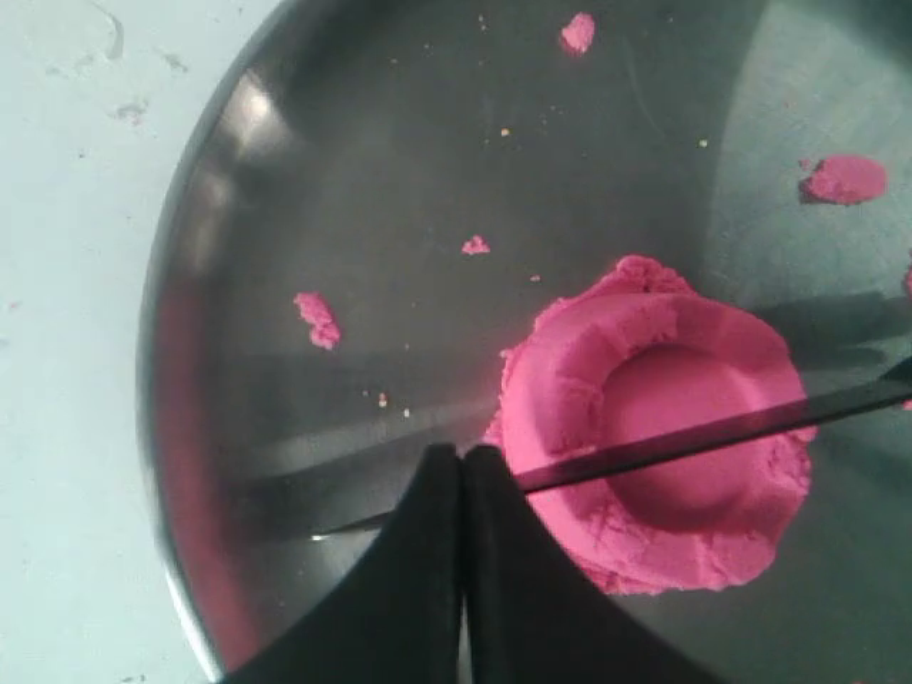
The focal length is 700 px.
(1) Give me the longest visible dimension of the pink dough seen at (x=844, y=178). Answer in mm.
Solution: 23
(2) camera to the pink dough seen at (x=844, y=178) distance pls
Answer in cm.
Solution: 19.1
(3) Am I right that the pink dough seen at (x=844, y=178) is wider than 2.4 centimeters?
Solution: no
